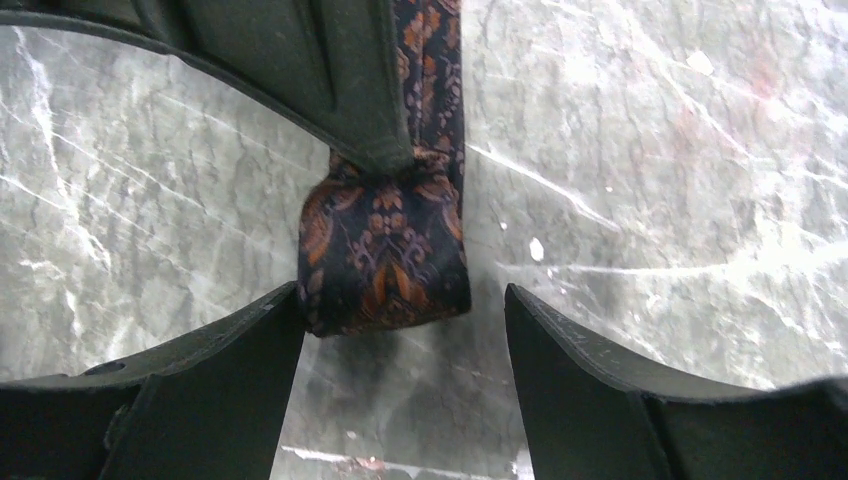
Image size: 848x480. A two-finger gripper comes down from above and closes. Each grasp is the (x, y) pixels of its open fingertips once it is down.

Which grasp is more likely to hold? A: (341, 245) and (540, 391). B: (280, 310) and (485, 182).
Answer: B

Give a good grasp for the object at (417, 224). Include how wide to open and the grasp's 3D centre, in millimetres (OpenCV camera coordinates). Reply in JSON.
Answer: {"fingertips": [[285, 271], [491, 248]], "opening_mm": 71, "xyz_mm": [-12, 6, 147]}

